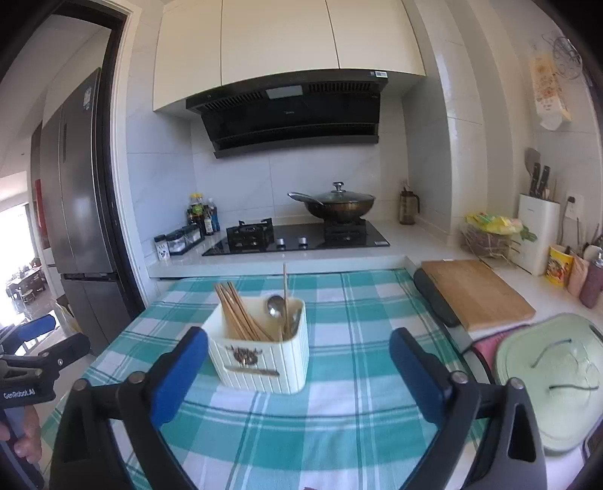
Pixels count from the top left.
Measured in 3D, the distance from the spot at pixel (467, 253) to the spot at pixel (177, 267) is 107.6 cm.
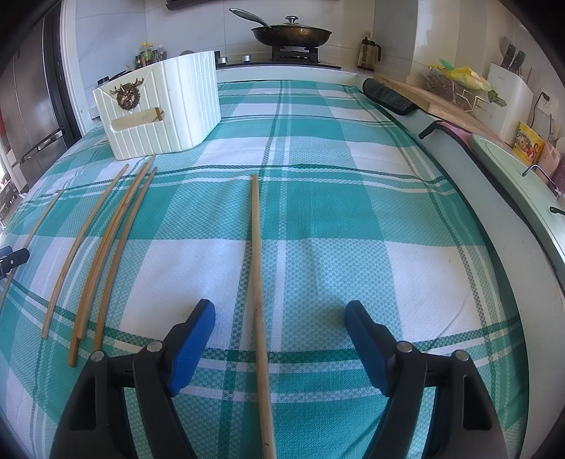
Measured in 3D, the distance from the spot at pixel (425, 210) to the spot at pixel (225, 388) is 20.9 cm.
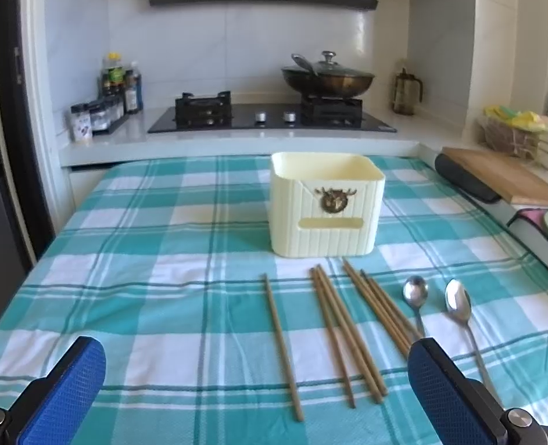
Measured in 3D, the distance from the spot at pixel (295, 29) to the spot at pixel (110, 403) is 139.6 cm.
